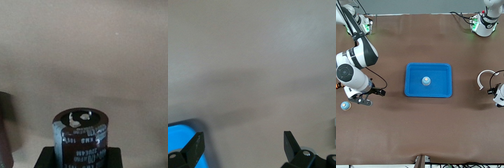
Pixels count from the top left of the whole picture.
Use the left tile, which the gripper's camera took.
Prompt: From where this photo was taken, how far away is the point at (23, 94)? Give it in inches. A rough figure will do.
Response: 8 inches

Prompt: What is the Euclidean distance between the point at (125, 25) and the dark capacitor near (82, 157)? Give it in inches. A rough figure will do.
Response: 3 inches

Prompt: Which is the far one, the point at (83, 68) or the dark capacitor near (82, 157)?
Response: the point at (83, 68)

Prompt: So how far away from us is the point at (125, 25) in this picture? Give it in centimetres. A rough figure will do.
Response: 15 centimetres

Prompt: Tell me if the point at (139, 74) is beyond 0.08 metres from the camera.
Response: yes

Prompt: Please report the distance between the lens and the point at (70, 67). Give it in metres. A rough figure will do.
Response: 0.17 metres

